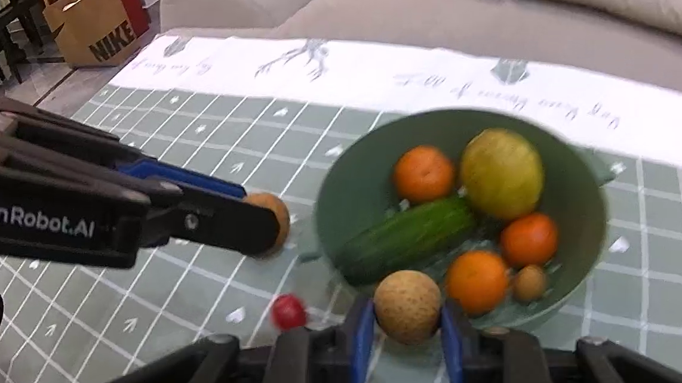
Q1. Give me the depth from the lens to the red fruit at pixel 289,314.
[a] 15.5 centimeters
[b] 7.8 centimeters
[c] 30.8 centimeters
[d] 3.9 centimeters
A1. c

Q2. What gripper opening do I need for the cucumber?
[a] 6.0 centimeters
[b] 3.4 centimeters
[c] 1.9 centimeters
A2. b

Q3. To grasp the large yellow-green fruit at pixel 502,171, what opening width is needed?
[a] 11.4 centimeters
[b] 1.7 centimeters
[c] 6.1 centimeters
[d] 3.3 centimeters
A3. c

